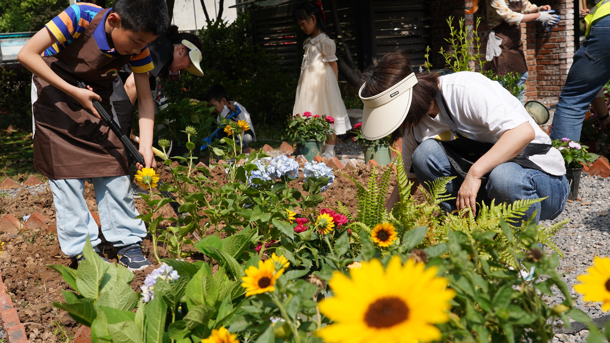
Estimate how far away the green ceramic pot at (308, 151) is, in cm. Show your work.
Edge pixels: (295, 150), (321, 150)
True span ≈ 25.3 cm
Span in the image = 321 - 295 = 26 px
Focal length ≈ 430 px
Distance from the camera = focal length × true span / span in the image = 430 × 25.3 / 26 = 418.4 cm
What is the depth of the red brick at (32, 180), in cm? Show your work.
Edge pixels: (22, 185), (42, 182)
True span ≈ 19.1 cm
Span in the image = √((42 - 22)² + (185 - 182)²) = 20 px
Distance from the camera = focal length × true span / span in the image = 430 × 19.1 / 20 = 410.6 cm
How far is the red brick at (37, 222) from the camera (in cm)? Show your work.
Edge pixels: (23, 226), (48, 226)
True span ≈ 15.6 cm
Span in the image = 48 - 23 = 25 px
Distance from the camera = focal length × true span / span in the image = 430 × 15.6 / 25 = 268.3 cm
